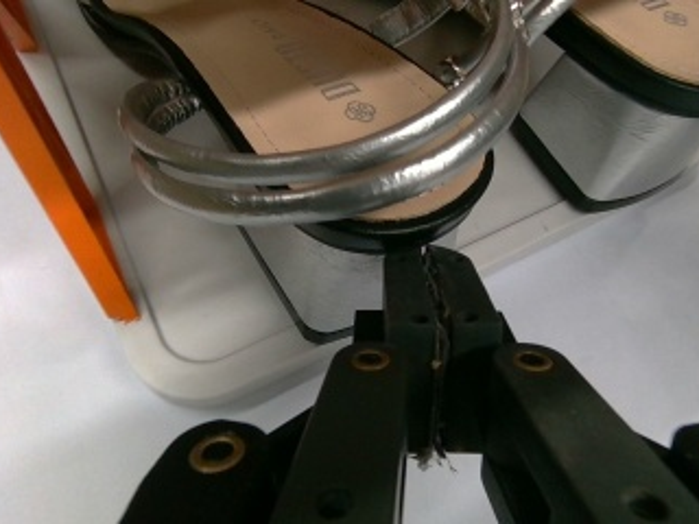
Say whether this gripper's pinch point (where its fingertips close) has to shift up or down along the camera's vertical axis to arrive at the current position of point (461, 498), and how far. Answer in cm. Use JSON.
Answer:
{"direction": "down", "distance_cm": 5.9}

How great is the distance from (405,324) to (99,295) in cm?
8.9

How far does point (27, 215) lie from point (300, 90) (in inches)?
4.42

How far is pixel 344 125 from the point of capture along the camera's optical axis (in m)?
0.089

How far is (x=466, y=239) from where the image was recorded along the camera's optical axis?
0.158 metres

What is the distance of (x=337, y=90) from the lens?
94 mm

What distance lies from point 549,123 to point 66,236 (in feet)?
0.490

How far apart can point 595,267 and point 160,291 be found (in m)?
0.147

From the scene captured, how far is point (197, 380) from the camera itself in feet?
0.420

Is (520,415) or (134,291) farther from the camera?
(134,291)

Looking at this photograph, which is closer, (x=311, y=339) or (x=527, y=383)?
(x=527, y=383)

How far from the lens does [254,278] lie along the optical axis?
14.5 cm

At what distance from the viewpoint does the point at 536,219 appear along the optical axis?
0.535 ft

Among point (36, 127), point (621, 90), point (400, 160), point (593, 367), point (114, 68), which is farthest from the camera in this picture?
point (114, 68)

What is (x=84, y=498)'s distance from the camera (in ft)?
0.405

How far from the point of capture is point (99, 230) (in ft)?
0.428

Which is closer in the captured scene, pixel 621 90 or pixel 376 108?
pixel 376 108

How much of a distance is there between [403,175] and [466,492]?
0.098m

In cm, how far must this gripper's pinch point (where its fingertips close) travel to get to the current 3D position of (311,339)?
3.9

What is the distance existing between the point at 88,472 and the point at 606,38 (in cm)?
18.3

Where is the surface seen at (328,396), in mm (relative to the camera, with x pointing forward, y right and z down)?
(63, -3, 18)

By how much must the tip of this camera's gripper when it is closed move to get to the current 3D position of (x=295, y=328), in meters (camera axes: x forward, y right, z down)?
(0.025, -0.033, 0.012)

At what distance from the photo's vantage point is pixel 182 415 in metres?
0.134

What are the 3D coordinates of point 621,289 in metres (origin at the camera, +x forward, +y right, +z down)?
(0.165, 0.099, 0.010)

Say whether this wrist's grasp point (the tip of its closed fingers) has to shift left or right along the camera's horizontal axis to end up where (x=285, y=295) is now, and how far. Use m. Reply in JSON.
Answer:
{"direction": "left", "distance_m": 0.036}

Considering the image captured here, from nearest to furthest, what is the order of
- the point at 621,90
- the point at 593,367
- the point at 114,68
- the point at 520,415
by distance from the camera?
1. the point at 520,415
2. the point at 621,90
3. the point at 593,367
4. the point at 114,68

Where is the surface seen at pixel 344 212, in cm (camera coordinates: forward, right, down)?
(7.9, -0.1, -0.8)
